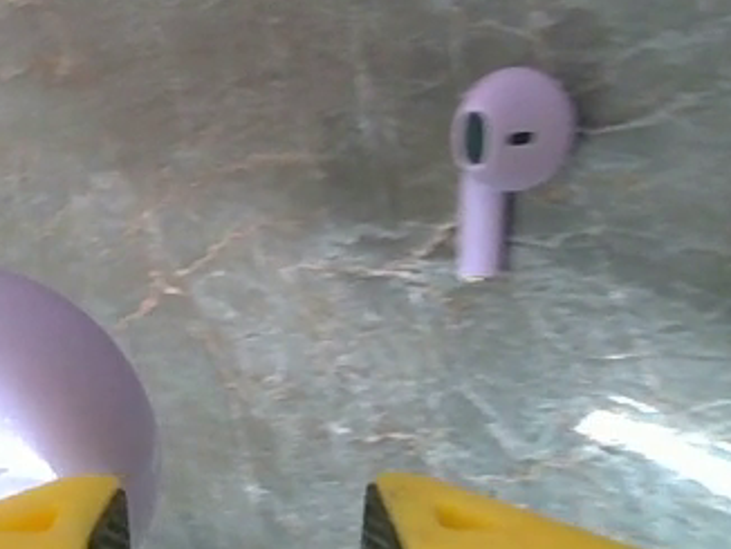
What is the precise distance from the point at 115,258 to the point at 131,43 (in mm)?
59

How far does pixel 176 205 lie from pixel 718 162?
0.404 ft

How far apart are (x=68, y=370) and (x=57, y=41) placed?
14.7 cm

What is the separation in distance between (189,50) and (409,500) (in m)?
0.122

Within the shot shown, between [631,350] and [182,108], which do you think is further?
[182,108]

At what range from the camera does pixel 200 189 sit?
18.6cm

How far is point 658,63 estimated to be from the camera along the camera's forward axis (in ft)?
0.349

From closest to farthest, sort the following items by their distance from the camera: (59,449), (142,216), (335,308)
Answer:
(59,449) → (335,308) → (142,216)

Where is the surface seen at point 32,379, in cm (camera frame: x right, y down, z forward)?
(-4.0, 1.3, 10.3)

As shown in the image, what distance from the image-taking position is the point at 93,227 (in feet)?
0.755

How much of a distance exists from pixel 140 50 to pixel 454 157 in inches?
3.70

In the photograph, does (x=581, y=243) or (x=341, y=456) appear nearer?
(x=581, y=243)

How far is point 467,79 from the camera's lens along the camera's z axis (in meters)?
0.127

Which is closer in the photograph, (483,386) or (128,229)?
(483,386)

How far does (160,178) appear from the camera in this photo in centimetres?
19.8

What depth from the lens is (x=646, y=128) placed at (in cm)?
10.9

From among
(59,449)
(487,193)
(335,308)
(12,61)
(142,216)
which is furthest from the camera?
(12,61)

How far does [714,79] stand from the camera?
102 millimetres

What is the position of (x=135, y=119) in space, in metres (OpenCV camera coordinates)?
(-0.054, -0.037, 0.201)

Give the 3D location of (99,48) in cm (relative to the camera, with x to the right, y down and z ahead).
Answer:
(-6.6, -5.6, 20.7)

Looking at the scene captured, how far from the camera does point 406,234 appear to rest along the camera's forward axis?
0.144 metres

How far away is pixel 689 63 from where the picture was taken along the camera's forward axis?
0.104 metres
